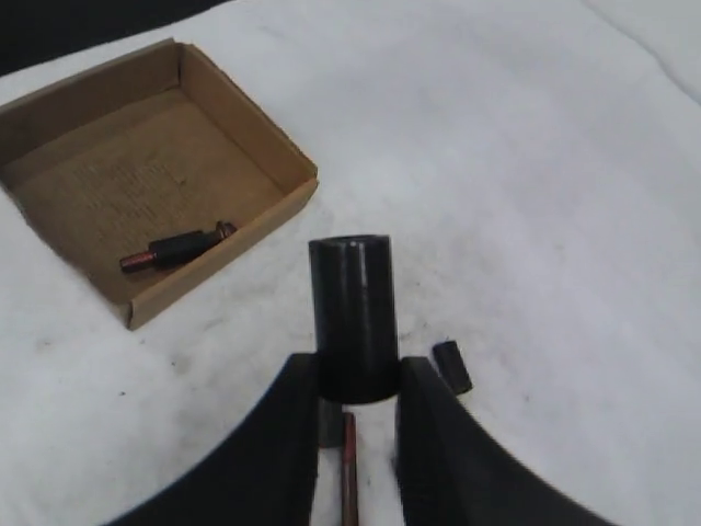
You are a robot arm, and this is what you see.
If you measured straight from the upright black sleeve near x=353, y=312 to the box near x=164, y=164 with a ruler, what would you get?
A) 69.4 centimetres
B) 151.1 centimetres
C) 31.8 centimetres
C

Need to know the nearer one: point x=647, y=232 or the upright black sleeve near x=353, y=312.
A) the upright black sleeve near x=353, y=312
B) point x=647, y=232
A

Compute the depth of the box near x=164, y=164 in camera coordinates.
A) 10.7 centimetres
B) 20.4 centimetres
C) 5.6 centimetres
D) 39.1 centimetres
D

